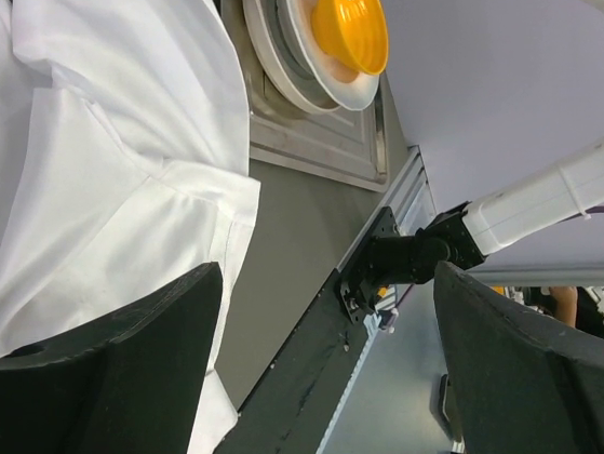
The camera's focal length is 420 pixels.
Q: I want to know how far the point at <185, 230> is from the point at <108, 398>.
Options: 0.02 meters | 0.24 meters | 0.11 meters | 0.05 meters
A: 0.24 meters
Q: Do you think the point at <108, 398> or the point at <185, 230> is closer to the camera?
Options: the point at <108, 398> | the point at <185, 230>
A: the point at <108, 398>
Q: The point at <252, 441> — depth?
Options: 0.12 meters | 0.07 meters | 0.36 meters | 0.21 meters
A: 0.36 meters
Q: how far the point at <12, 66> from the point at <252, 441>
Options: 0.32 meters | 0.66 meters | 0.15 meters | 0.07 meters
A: 0.32 meters
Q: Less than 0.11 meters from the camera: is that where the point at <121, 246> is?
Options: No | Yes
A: No
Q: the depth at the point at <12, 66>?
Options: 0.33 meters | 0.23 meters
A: 0.23 meters
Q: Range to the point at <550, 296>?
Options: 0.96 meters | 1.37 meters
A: 1.37 meters
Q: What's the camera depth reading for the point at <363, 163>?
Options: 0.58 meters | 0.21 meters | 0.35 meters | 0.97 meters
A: 0.58 meters
